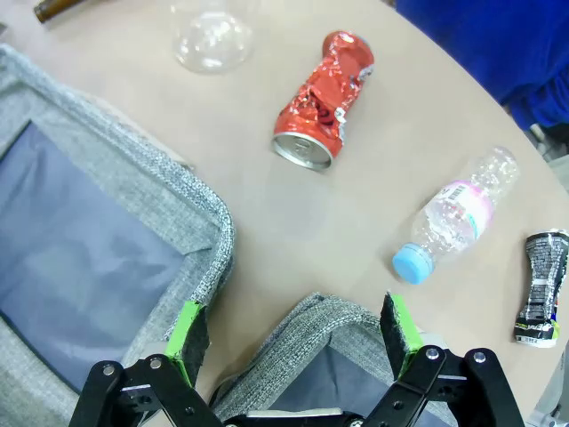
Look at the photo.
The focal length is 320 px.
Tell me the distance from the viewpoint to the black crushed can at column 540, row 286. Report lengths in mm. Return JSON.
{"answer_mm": 269}
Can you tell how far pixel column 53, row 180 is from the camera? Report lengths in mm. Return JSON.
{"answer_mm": 236}
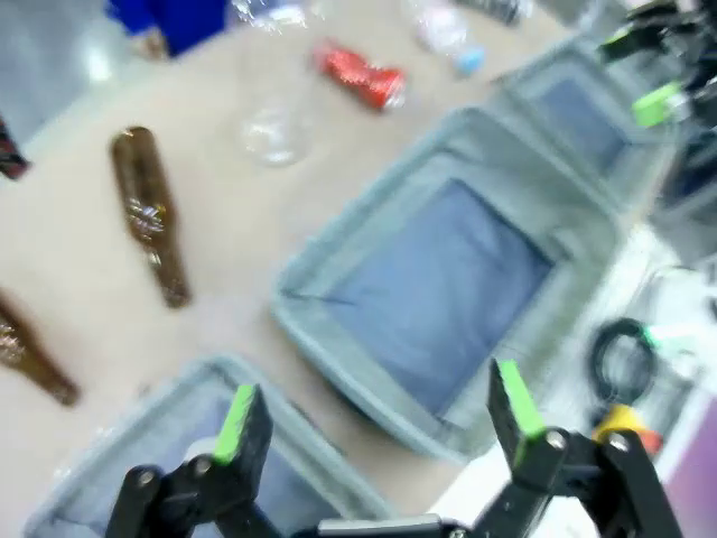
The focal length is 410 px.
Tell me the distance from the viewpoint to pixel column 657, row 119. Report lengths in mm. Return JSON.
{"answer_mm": 214}
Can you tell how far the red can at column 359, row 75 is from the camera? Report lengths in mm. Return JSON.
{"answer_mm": 430}
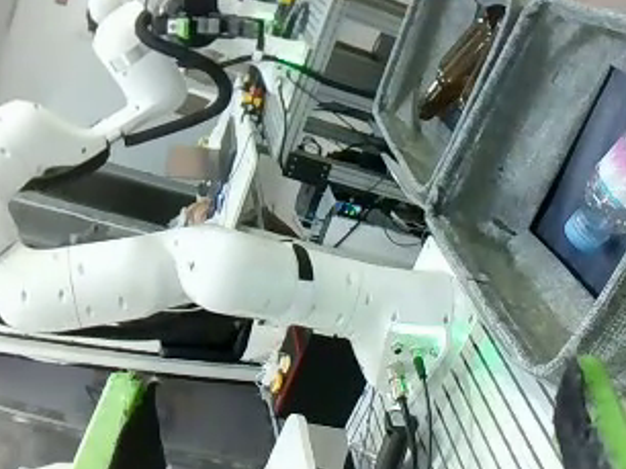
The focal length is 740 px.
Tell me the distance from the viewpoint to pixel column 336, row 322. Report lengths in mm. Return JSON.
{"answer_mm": 1021}
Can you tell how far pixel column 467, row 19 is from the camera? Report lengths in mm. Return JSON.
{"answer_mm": 901}
